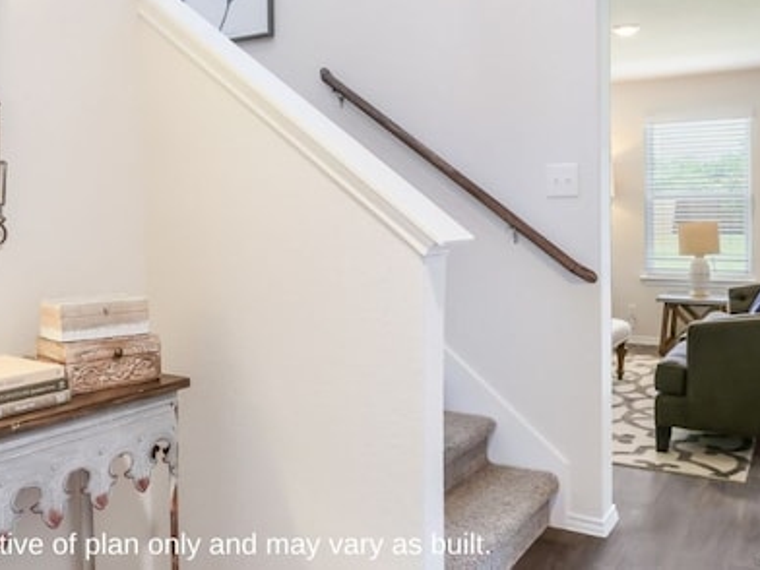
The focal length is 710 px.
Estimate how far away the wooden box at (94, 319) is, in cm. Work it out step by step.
Edge pixels: (38, 322), (149, 312)
Actual span ≈ 24.9 cm
Span in pixels = √((149 - 38)² + (322 - 312)²) = 111 px
Distance = focal length × actual span / span in pixels = 710 × 24.9 / 111 = 159.3 cm
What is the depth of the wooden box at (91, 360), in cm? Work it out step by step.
Edge pixels: (36, 356), (160, 351)
Actual span ≈ 27.7 cm
Span in pixels = √((160 - 36)² + (356 - 351)²) = 124 px
Distance = focal length × actual span / span in pixels = 710 × 27.7 / 124 = 158.6 cm
